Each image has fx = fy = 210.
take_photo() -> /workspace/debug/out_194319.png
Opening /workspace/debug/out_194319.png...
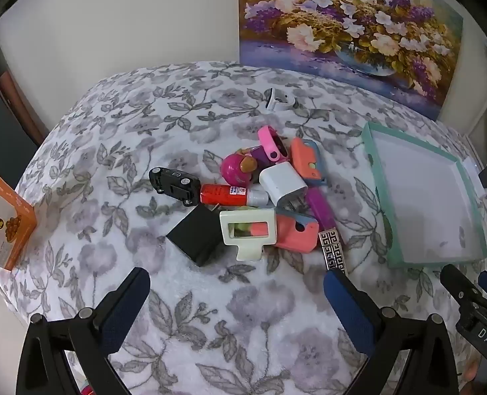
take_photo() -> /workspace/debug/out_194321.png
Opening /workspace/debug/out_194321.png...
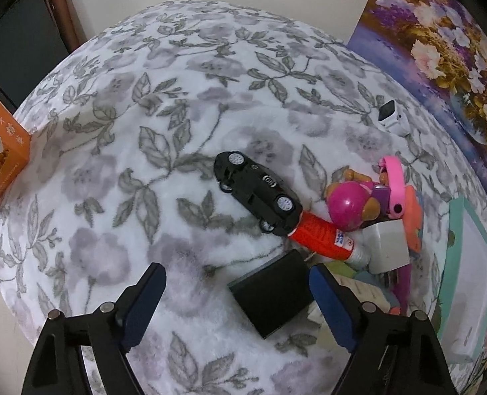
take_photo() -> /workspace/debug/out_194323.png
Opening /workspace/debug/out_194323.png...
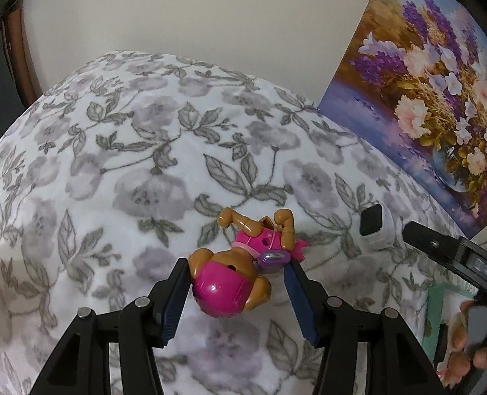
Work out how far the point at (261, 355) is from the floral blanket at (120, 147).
The Euclidean distance from the point at (261, 355) to the floral blanket at (120, 147) measures 9 inches.

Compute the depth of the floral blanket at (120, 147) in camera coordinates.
Looking through the camera, the floral blanket at (120, 147) is about 7 inches away.

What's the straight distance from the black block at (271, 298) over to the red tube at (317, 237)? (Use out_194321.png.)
The 3D distance between the black block at (271, 298) and the red tube at (317, 237) comes to 2 inches.

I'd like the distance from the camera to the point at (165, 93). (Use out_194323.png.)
Looking through the camera, the point at (165, 93) is about 10 inches away.

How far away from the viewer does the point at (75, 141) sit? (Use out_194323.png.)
The point at (75, 141) sits 7 inches from the camera.

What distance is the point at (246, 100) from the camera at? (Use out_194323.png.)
The distance from the camera to the point at (246, 100) is 11 inches.

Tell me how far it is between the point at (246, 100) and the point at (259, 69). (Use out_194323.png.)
Between the point at (246, 100) and the point at (259, 69), the distance is 4 inches.

